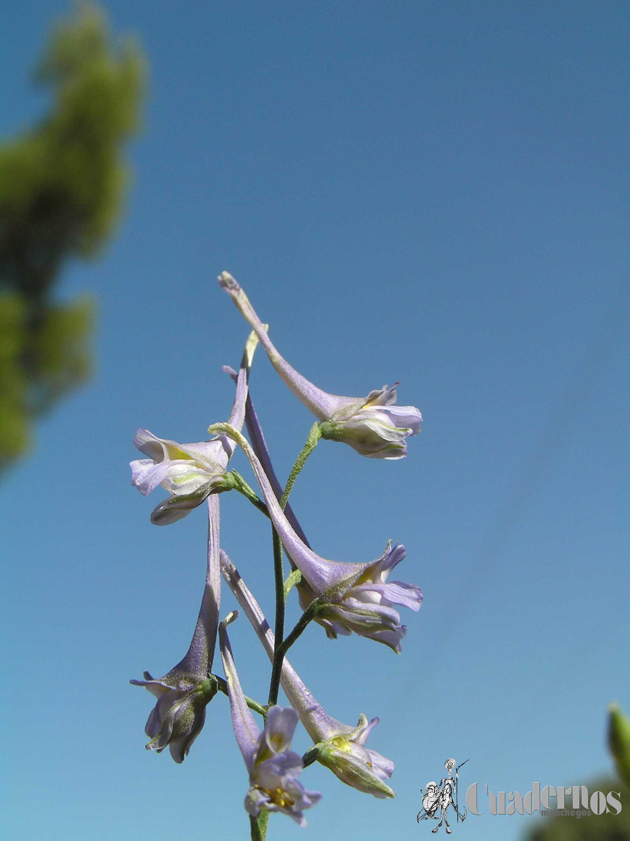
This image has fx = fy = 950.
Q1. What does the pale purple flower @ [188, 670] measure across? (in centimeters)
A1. Just about 1.0 centimeters.

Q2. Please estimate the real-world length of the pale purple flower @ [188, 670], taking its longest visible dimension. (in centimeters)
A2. Roughly 3.4 centimeters.

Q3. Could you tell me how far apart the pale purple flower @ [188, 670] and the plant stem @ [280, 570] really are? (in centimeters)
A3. Just about 1.8 centimeters.

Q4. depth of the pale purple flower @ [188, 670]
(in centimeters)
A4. 12.4 centimeters from the camera.

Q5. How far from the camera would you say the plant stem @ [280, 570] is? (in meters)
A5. Estimated at 0.129 meters.

